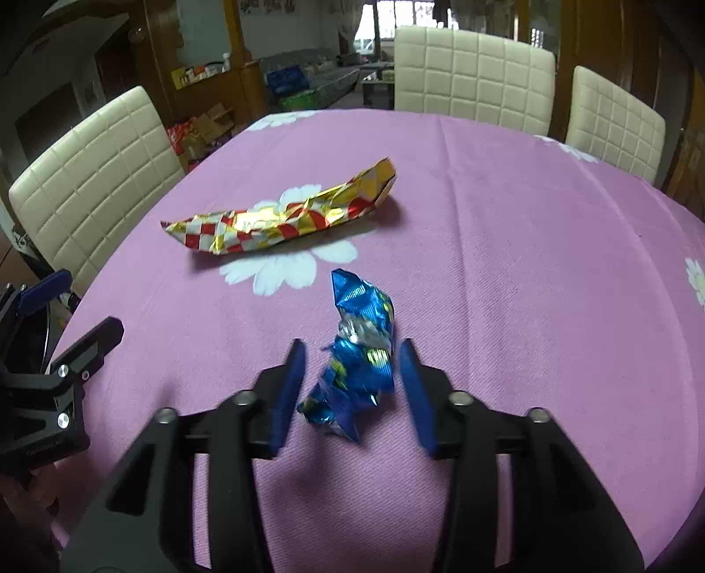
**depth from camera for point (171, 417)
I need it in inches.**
around 2.5 in

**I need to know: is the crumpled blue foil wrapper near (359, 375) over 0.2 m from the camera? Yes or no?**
no

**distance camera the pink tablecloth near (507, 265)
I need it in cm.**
around 18.1 cm

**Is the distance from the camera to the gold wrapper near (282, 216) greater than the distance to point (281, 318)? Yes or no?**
yes

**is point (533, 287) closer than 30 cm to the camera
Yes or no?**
yes

